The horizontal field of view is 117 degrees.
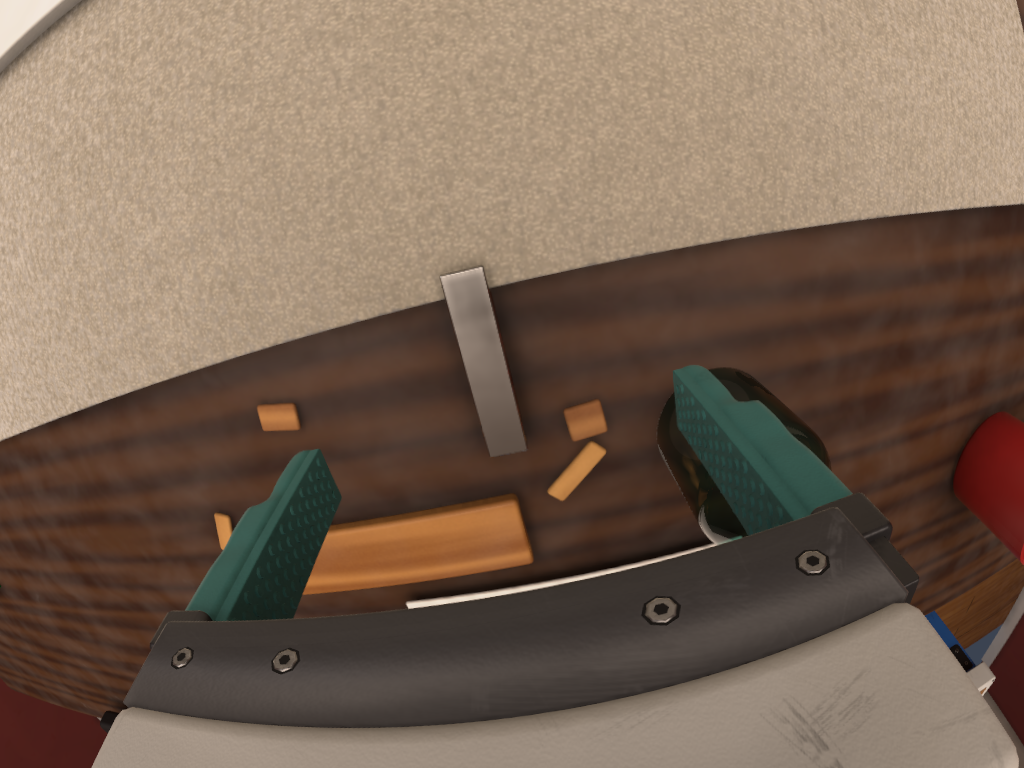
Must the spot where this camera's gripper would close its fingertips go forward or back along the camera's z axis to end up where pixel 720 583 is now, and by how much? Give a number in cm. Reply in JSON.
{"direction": "back", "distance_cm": 9.6}

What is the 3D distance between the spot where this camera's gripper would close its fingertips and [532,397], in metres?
0.105

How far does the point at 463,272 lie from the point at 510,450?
92 mm

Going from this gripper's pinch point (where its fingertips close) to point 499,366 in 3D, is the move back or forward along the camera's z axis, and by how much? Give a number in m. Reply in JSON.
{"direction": "forward", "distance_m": 0.080}

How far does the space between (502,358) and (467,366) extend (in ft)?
0.055

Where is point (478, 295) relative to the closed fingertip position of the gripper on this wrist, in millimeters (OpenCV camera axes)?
(-10, -56, 67)

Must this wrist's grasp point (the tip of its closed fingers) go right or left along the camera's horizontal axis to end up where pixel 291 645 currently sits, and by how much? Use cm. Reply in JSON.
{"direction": "left", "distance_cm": 2.7}

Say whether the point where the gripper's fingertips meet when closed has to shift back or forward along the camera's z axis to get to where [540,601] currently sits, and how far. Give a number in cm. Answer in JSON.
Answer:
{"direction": "back", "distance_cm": 9.1}

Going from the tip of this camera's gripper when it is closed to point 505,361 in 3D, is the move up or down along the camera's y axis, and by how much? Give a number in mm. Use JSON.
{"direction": "up", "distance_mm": 27}

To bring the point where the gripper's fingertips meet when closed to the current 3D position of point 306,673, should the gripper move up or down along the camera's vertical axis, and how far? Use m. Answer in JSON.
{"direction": "down", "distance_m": 0.021}

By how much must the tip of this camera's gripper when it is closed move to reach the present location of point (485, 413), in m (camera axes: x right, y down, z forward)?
(-0.008, -0.003, 0.090)

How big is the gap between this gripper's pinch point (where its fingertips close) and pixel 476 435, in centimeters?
11.2

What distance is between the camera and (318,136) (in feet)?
0.626

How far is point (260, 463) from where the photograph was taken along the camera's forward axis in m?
0.266

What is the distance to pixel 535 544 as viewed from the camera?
0.961 ft

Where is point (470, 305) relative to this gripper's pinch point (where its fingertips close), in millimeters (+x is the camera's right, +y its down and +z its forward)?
(-14, -51, 68)

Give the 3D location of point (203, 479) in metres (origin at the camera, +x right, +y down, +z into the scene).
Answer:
(-0.193, 0.060, 0.270)

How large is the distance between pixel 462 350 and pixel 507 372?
0.077 ft

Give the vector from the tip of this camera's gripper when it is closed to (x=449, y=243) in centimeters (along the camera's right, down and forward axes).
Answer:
(-2.3, -7.8, 6.1)

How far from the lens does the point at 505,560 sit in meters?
0.285
